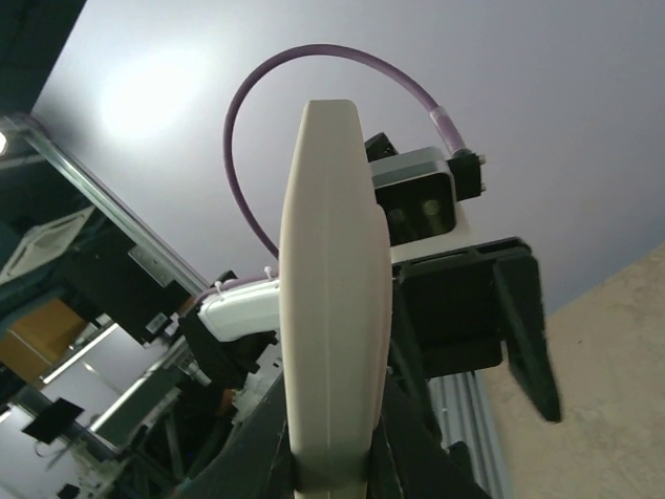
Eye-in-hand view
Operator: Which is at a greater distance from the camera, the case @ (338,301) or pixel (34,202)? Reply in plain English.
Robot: Pixel (34,202), it's more distant.
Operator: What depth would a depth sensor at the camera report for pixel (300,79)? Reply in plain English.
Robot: About 68.1 cm.
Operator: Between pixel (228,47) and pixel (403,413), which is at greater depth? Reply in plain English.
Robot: Pixel (228,47).
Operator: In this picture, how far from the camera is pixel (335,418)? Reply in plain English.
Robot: Somewhere near 5.9 cm.
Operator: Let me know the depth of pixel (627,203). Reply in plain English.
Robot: The camera is 66.1 cm from pixel (627,203).
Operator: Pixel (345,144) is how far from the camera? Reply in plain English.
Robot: Its depth is about 6.8 cm.
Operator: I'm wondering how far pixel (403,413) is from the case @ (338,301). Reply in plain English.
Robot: Looks like 3.2 cm.
